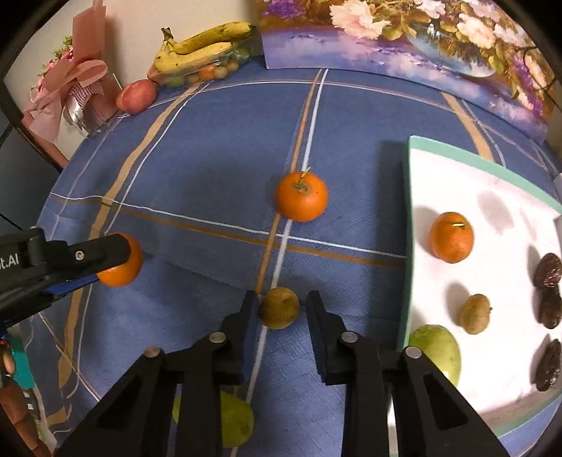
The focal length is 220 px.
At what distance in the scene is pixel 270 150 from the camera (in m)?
0.185

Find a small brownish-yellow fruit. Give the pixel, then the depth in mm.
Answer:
(279, 308), 119 mm

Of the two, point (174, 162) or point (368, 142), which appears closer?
point (368, 142)

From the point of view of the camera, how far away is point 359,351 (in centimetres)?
6.8

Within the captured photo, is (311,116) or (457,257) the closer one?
(457,257)

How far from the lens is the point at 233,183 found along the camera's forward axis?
6.98 inches

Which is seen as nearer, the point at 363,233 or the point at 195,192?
the point at 363,233

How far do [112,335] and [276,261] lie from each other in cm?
16.9

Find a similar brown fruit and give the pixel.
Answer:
(475,314)

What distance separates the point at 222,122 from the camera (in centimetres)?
21.7

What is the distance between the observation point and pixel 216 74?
0.275 m

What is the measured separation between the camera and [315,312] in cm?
9.8

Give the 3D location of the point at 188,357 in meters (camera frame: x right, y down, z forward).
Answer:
(-0.036, 0.045, 0.070)

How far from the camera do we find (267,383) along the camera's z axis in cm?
11.4

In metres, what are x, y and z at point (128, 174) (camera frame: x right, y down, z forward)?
(-0.197, -0.087, 0.218)

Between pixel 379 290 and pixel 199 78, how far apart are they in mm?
426

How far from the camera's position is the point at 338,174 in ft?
0.537

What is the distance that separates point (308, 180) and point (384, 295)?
0.291 ft

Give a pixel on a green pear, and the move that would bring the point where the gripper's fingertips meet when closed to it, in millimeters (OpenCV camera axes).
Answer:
(436, 352), offset (75, 18, -55)

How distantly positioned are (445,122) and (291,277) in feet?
0.829
